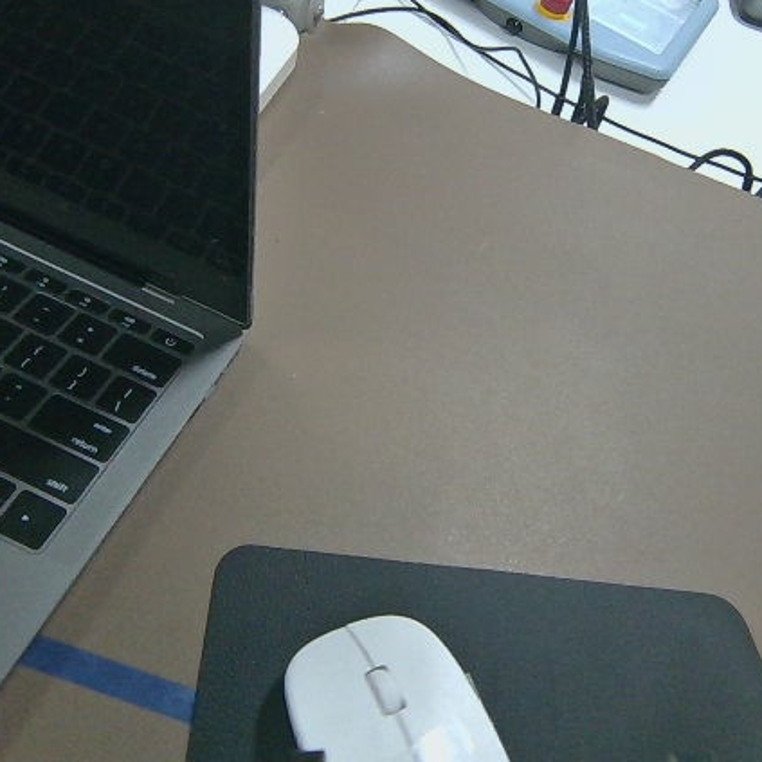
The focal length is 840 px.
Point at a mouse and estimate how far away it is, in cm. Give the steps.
Pixel: (373, 690)
Edge pixels: (285, 688), (472, 688)
Span in the image = 472 - 285 = 187 px
Physical span ~ 6.0 cm
Depth = focal length * physical span / span in the image = 840 * 6.0 / 187 = 27.0 cm
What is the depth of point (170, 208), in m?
0.307
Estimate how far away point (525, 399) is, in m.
0.380
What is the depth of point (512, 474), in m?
0.352
